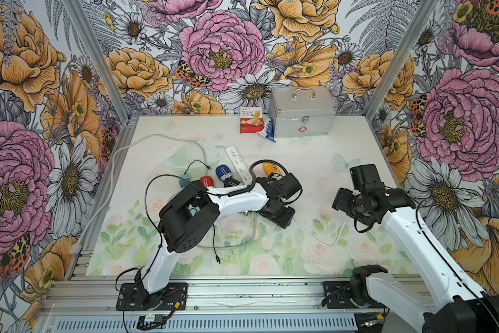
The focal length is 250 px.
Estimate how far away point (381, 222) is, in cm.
56.0
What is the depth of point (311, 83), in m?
1.134
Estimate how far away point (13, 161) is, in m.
0.644
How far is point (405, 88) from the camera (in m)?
1.007
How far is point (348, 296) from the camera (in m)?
0.751
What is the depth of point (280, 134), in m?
1.156
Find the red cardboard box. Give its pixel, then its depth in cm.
(252, 120), 117.1 cm
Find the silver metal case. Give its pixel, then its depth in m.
(296, 111), 1.062 m
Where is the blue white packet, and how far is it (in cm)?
(267, 131), 112.1 cm
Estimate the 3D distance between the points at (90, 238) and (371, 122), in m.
1.307
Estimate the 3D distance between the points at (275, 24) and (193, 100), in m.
0.503
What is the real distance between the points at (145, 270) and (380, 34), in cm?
110.8
